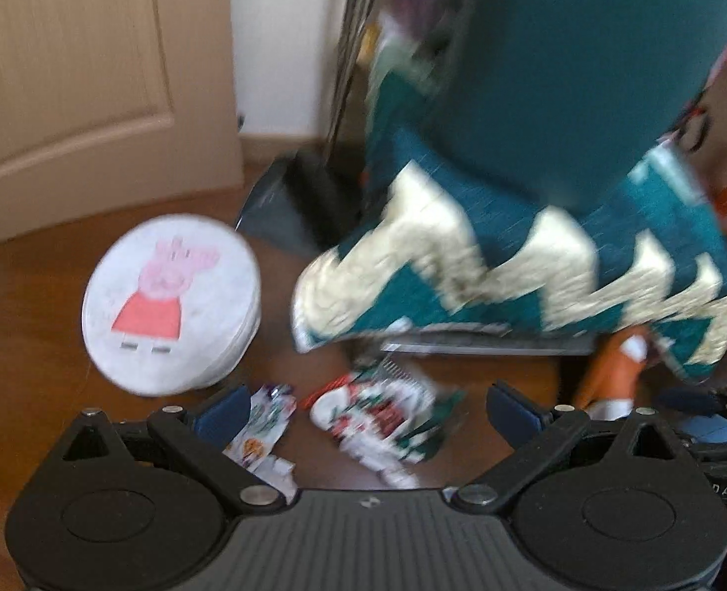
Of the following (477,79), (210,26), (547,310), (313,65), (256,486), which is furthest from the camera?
(313,65)

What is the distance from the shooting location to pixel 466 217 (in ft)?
0.977

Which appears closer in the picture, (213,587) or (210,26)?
(213,587)

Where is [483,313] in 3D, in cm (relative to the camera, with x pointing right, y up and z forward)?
(13.5, -2.0, 40.4)

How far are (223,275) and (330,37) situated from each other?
0.481 metres

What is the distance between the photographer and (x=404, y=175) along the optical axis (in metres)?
0.309

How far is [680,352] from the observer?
1.599ft

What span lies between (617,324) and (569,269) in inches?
7.68

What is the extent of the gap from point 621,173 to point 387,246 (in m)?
0.227

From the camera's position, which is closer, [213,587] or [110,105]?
[213,587]

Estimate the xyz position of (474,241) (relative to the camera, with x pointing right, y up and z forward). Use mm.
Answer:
(92, 45, 296)

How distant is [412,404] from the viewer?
56.4 centimetres

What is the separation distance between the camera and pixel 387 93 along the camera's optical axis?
0.385 m

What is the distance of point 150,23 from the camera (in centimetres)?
40.2

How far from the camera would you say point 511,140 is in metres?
0.264

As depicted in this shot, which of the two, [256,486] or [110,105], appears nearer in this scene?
[256,486]

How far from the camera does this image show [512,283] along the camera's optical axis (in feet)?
1.107

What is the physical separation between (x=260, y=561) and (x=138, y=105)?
29.20 inches

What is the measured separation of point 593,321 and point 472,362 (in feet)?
0.927

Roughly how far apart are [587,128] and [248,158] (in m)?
0.753

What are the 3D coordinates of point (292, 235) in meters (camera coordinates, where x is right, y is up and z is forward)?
(-0.141, 0.120, 0.727)

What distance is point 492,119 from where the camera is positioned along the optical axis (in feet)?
0.838

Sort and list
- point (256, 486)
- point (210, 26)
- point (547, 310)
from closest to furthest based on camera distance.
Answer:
1. point (256, 486)
2. point (547, 310)
3. point (210, 26)
